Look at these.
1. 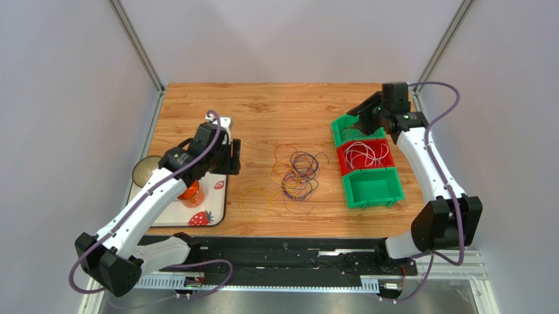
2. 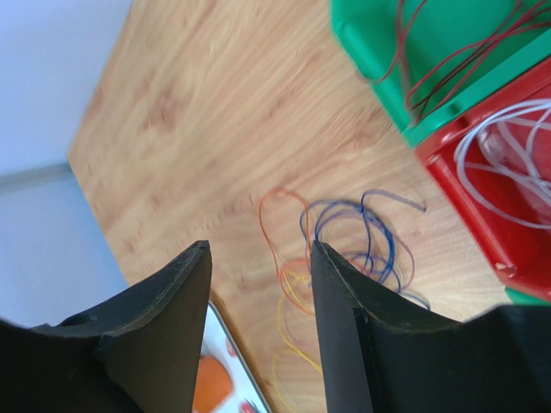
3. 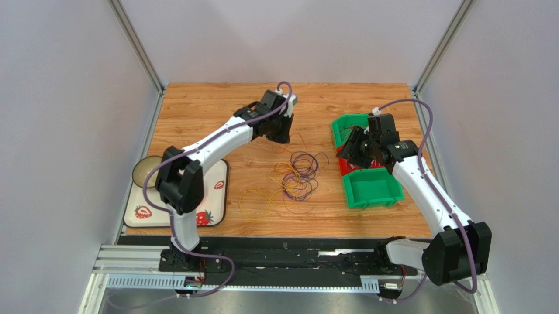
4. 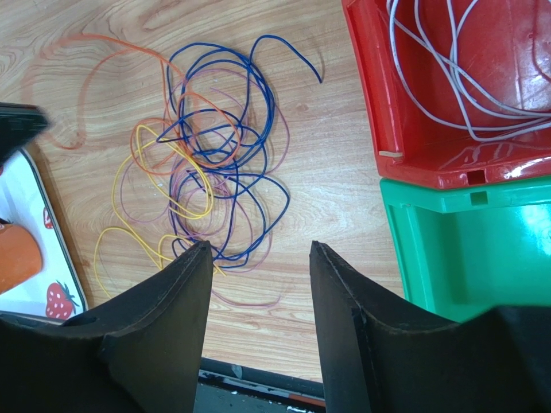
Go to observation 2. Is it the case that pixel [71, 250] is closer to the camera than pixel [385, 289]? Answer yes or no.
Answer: no
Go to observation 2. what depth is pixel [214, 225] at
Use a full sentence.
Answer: Pixel [214, 225] lies at roughly 21.5 inches from the camera.
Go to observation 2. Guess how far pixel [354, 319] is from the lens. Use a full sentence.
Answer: Along the camera's viewing axis, pixel [354, 319] is 3.0 inches out.
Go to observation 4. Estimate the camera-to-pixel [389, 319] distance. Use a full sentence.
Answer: In camera coordinates, pixel [389, 319] has a depth of 2.8 inches.
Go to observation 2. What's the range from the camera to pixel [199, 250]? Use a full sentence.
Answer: The estimated depth of pixel [199, 250] from the camera is 5.0 inches.
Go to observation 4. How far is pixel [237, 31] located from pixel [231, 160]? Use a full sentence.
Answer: The distance separating pixel [237, 31] and pixel [231, 160] is roughly 4.2 inches.
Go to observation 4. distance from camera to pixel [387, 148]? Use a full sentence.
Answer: Pixel [387, 148] has a depth from the camera of 8.9 inches.
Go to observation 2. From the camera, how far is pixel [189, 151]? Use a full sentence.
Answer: Pixel [189, 151] lies at roughly 20.9 inches from the camera.
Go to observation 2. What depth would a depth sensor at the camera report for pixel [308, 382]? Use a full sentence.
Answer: From the lens, pixel [308, 382] is about 20.2 inches away.
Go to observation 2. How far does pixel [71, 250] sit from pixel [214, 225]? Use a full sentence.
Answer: The vector from pixel [214, 225] to pixel [71, 250] has a length of 19.4 inches.
